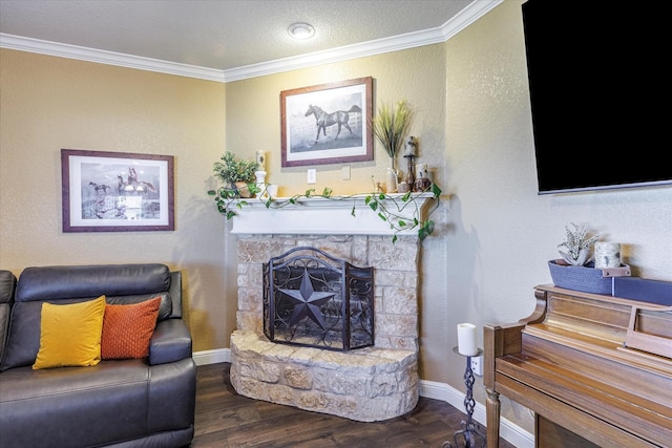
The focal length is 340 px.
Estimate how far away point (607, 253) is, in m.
1.359
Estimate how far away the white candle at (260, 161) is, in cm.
292.6
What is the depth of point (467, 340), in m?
1.859
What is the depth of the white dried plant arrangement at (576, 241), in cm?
148.6
